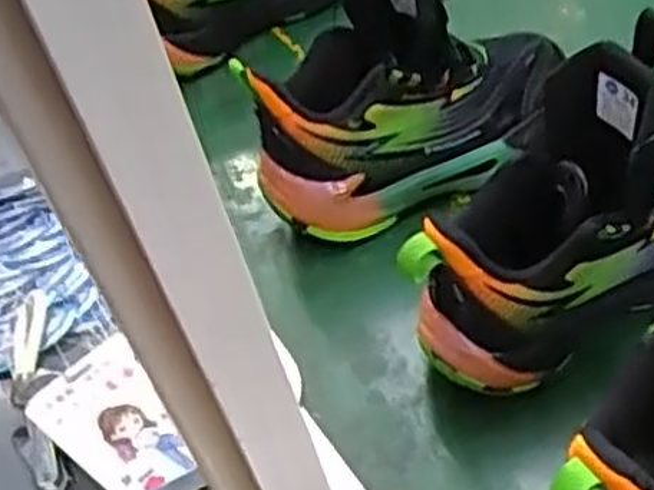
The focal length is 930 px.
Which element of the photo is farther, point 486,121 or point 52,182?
point 486,121

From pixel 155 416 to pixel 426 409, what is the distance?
0.14 m

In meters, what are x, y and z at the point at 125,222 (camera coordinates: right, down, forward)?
(-0.054, -0.005, 0.267)

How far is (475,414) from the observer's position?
51.7 cm

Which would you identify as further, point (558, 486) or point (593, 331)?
point (593, 331)

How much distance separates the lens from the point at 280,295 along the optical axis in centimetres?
59.9

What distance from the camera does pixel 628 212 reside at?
1.463ft

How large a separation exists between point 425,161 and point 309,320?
12.6cm

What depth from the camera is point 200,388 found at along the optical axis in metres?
0.32

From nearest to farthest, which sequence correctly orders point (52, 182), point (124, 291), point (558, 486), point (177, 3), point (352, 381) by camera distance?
point (52, 182) < point (124, 291) < point (558, 486) < point (352, 381) < point (177, 3)

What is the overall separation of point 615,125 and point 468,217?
0.296 ft

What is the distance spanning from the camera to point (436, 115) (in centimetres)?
58.9

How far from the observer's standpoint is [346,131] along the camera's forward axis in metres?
0.57

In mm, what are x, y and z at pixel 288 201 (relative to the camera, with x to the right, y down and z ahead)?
(-22, -26, 597)

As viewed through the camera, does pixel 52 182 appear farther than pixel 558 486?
No

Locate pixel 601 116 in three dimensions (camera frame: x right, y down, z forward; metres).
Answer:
(0.139, -0.065, 0.468)

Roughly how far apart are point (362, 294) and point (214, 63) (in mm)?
277

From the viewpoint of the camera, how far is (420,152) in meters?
0.60

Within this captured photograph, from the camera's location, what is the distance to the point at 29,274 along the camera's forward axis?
580 millimetres

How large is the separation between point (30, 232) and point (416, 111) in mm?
247

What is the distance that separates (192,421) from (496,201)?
0.23m

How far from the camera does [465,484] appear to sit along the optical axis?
1.558 ft

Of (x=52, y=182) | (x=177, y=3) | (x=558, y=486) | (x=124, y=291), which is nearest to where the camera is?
(x=52, y=182)
